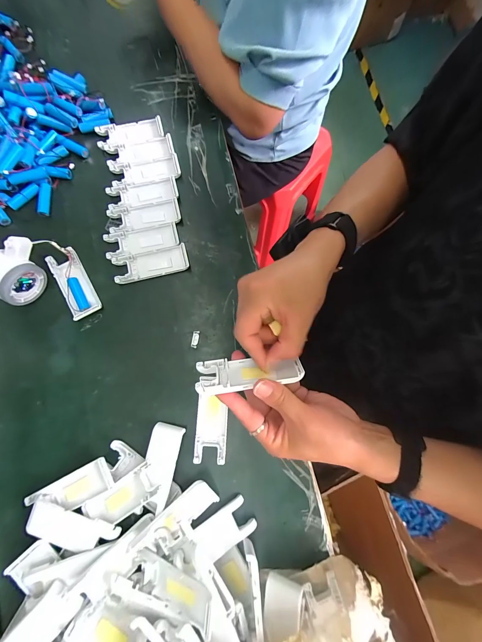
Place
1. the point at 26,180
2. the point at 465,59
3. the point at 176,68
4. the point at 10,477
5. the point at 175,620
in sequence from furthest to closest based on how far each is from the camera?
the point at 176,68
the point at 26,180
the point at 10,477
the point at 175,620
the point at 465,59

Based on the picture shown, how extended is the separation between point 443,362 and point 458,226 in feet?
0.428

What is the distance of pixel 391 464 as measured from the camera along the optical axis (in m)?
0.254

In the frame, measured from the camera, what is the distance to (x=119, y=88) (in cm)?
46.5

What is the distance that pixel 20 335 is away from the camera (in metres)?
0.370

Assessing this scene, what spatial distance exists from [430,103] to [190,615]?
58.4cm

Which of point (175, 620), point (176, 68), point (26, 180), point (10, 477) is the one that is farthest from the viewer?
point (176, 68)

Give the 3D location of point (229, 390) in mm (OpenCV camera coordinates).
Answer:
(-11, 65, 255)

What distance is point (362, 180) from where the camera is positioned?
327 millimetres

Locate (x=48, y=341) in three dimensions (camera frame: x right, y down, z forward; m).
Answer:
(-0.265, 0.029, 0.371)

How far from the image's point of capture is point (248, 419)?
0.263 metres

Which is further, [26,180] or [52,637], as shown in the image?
[26,180]

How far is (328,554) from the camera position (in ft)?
1.058

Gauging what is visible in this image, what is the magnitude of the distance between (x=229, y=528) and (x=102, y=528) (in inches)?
5.70

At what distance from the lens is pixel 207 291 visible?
38.9 centimetres

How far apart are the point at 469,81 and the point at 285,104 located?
264 mm

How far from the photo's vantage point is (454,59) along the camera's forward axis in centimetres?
25.7

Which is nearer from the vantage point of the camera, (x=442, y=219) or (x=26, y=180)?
(x=442, y=219)

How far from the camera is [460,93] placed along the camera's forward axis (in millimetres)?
243

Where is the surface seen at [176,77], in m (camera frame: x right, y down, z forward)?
(-0.113, -0.427, 0.472)

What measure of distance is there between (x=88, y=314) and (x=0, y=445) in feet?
0.623

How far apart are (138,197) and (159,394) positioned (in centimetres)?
29.8

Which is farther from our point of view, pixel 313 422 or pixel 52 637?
pixel 52 637
